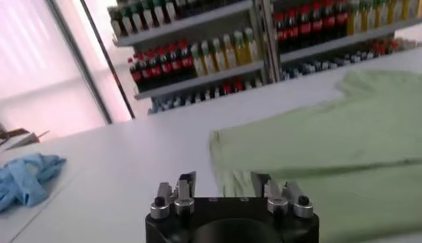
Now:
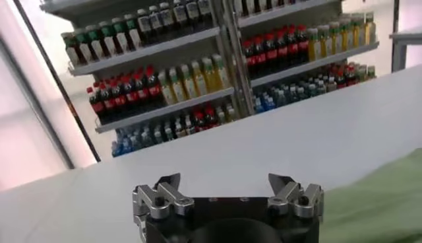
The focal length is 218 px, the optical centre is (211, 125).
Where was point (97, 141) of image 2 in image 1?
[135, 108]
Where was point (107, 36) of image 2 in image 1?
[145, 9]
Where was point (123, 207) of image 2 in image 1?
[153, 148]
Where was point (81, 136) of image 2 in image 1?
[122, 104]
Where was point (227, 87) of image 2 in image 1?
[256, 61]
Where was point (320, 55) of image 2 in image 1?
[359, 29]
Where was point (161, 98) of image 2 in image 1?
[193, 69]
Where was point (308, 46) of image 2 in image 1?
[346, 19]
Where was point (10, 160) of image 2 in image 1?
[66, 121]
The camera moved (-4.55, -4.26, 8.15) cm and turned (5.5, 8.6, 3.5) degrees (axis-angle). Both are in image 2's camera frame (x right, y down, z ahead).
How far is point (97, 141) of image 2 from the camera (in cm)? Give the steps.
Same point in image 1: (135, 108)
Lens distortion: small
With the camera's turn undone = (135, 108) rotated by (-5.5, -8.6, -3.5) degrees = (96, 135)
Shift in y = 135 − 141 = -6 px, too small to triangulate
Estimated depth ≈ 190.6 cm
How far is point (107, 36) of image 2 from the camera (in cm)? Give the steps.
Same point in image 1: (145, 9)
Lens distortion: small
With the camera's turn undone = (145, 9) rotated by (-5.5, -8.6, -3.5) degrees = (105, 34)
Shift in x = 105 − 107 = -2 px, too small to triangulate
Estimated depth ≈ 120.3 cm
